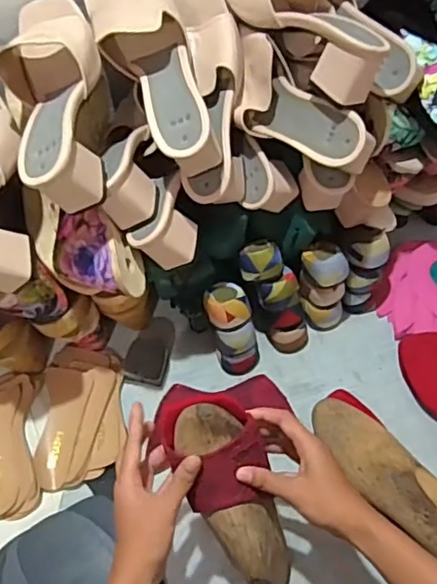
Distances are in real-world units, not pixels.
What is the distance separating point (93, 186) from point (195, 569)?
0.422 metres

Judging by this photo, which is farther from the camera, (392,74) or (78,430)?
(78,430)

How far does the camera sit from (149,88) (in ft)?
1.987

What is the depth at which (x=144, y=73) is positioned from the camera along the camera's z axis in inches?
24.86

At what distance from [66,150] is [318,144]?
0.253 metres

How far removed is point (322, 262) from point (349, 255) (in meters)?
0.037

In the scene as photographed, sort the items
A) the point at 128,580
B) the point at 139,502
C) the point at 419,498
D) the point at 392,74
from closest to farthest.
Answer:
1. the point at 128,580
2. the point at 139,502
3. the point at 419,498
4. the point at 392,74

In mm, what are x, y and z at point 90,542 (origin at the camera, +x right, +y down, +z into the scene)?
(-144, 283, 650)

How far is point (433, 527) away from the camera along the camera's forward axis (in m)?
0.567

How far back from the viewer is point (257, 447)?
53.0 cm

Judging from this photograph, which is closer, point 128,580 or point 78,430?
point 128,580

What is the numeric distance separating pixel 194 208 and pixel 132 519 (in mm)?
328

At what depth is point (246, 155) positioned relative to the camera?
0.689m

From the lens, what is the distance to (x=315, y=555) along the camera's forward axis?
62.6 cm

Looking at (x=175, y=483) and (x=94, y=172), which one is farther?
(x=94, y=172)

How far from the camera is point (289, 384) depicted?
745mm

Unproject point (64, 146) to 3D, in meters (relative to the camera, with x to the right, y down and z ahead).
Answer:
(-0.134, -0.126, 0.538)

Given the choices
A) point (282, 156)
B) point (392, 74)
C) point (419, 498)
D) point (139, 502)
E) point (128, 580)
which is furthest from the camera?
point (282, 156)

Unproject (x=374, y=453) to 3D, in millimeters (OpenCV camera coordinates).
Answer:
(169, 175, 609)

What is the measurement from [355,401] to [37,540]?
1.305 ft

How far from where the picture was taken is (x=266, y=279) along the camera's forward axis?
2.304 ft

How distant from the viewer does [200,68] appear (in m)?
0.648

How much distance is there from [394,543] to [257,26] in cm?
51.4
